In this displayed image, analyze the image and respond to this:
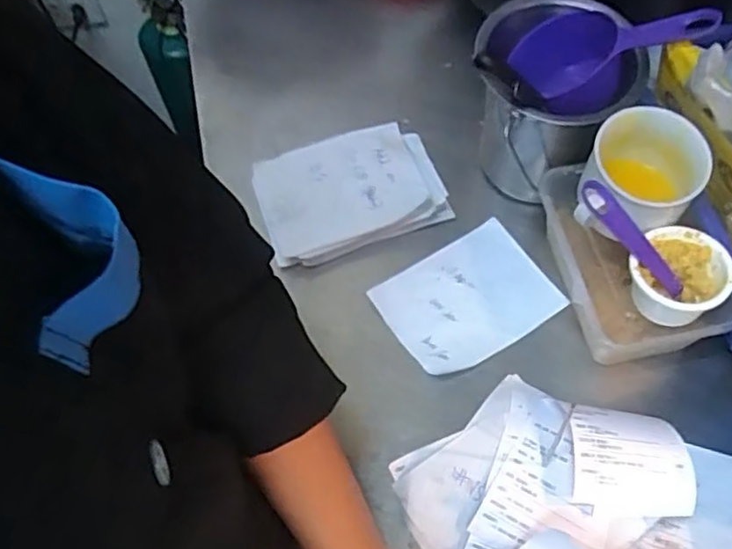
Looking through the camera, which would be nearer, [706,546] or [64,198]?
[64,198]

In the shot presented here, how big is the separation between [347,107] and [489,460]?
1.362ft

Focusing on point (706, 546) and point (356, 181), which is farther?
point (356, 181)

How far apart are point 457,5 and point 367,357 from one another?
40.2 cm

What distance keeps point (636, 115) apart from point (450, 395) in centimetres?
25.1

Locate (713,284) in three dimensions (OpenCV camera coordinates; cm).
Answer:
(25.3, 0.8, 45.3)

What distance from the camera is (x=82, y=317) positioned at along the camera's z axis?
0.714 feet

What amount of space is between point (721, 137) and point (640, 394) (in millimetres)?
201

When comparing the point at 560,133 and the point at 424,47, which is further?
the point at 424,47

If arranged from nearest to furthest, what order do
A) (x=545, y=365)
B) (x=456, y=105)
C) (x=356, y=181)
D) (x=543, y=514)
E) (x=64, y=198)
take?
(x=64, y=198) → (x=543, y=514) → (x=545, y=365) → (x=356, y=181) → (x=456, y=105)

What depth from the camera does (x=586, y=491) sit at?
41.0cm

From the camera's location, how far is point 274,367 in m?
0.349

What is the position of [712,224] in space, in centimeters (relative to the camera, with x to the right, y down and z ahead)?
(25.9, -3.6, 47.1)

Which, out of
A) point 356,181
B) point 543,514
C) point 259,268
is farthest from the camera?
point 356,181

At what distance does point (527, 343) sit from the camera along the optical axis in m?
0.529

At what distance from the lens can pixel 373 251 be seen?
58.0cm

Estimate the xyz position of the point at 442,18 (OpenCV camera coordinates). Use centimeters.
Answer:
(8.7, -26.4, 72.9)

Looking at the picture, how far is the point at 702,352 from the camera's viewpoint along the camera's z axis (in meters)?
0.516

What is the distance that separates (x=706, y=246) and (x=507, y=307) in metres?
0.163

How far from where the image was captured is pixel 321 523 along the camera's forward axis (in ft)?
1.168

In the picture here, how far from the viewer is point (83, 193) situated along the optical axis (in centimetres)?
22.5

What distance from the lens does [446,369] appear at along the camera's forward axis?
20.50 inches
